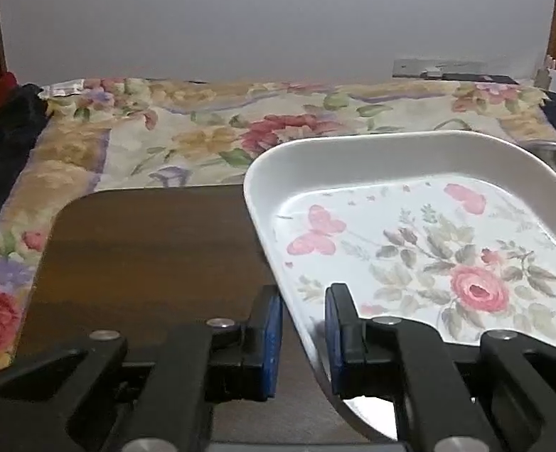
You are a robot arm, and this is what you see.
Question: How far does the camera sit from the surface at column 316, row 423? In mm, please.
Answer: 305 mm

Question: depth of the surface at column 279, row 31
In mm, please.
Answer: 2073 mm

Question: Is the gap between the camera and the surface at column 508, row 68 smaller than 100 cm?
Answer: No

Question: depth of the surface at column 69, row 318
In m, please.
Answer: 0.366 m

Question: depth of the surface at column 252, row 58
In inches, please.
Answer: 83.8 in

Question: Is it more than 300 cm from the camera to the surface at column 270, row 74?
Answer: No

